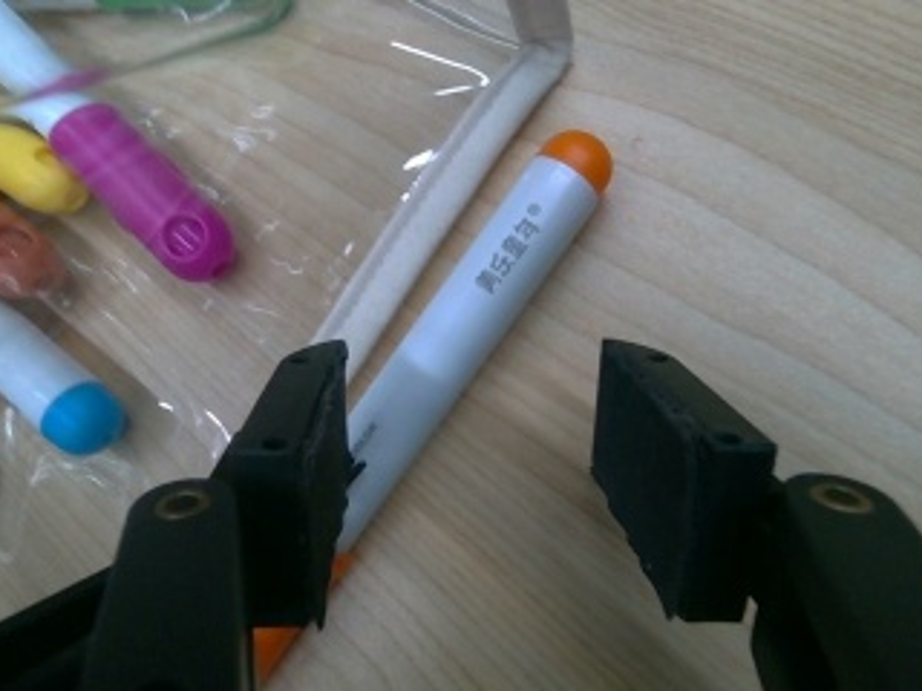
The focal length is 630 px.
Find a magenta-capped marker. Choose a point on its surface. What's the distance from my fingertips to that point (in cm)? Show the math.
Where the fingertips would meet: pixel (469, 381), depth ≈ 11.2 cm
Magenta-capped marker: pixel (148, 194), depth ≈ 13.0 cm
Forward = object depth - fingertip depth = 13.0 - 11.2 = 1.8 cm
Right of the fingertips ≈ -6.5 cm
Down from the fingertips ≈ -3.8 cm
Total distance = sqrt(forward^2 + right^2 + down^2) = sqrt(1.8^2 + (-6.5)^2 + (-3.8)^2) = 7.7 cm
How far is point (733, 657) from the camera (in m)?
0.105
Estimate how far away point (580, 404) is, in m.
0.119
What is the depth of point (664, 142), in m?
0.126
